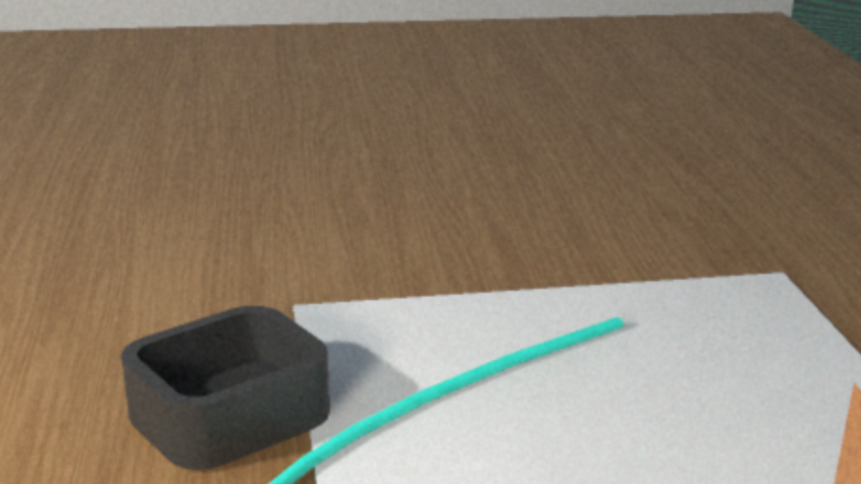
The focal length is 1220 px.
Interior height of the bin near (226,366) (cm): 2.7
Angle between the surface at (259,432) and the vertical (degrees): 0
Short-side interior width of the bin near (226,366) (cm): 5.8
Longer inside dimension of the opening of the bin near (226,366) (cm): 7.0
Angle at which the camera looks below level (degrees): 25
